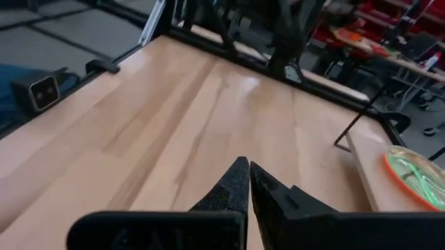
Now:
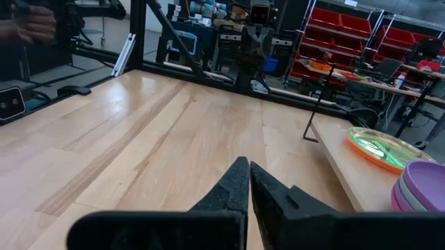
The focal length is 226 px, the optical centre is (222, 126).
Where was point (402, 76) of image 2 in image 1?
[436, 58]
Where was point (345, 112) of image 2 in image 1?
[376, 113]
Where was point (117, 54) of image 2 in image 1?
[142, 14]
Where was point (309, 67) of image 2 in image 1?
[337, 35]
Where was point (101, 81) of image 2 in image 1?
[128, 52]
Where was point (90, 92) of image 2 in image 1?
[118, 69]
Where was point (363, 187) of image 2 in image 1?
hidden
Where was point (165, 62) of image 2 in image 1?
[192, 26]
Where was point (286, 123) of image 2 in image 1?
[317, 122]
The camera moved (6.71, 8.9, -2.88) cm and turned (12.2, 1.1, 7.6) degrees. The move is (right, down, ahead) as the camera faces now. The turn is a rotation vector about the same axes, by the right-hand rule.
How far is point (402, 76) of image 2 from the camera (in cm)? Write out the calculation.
Same point in image 1: (436, 58)
Lens distortion: small
Without the rotation = (436, 58) rotated by (-12.2, -1.1, -7.6) degrees = (410, 83)
Disparity in x = 410 - 402 = 8 px, too small to triangulate
Estimated depth ≈ 299.0 cm
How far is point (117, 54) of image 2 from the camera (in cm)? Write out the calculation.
Same point in image 1: (142, 14)
Lens distortion: small
Without the rotation = (142, 14) rotated by (-12.2, -1.1, -7.6) degrees = (133, 79)
Disparity in y = 79 - 54 = 25 px
Pixels from centre = 79 - 126 = -47 px
Depth = (focal length × move down - pixels from centre × move ahead) / disparity = (226 × 8.9 - (-47) × (-2.88)) / 25 = (2011.4 - 135.36) / 25 = 1876.04 / 25 = 75.0 cm
